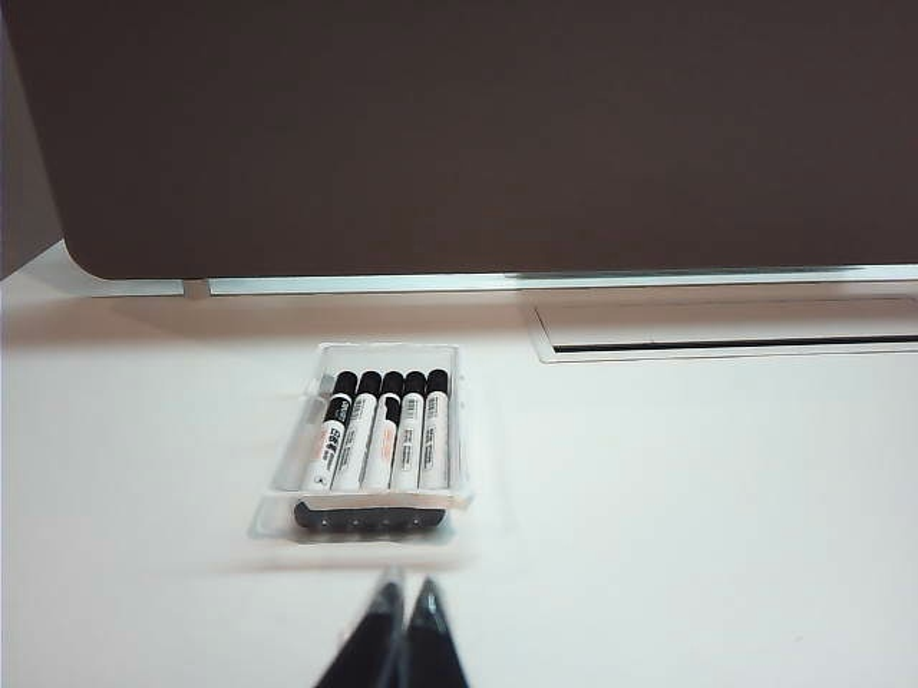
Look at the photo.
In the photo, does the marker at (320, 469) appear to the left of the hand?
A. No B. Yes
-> B
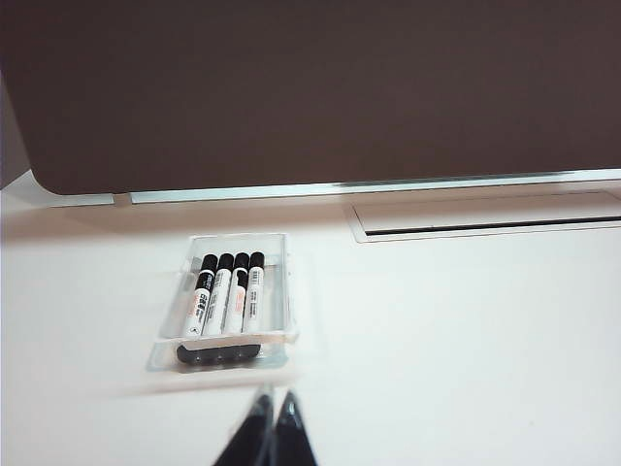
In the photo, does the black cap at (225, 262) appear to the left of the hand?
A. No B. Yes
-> B
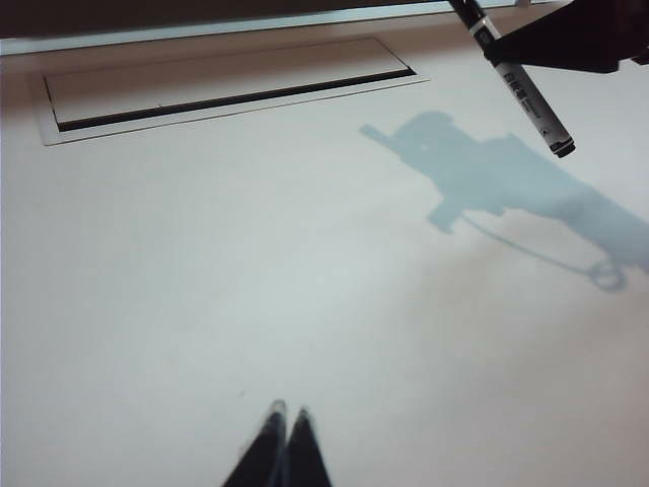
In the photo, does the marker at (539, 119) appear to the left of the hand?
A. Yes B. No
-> B
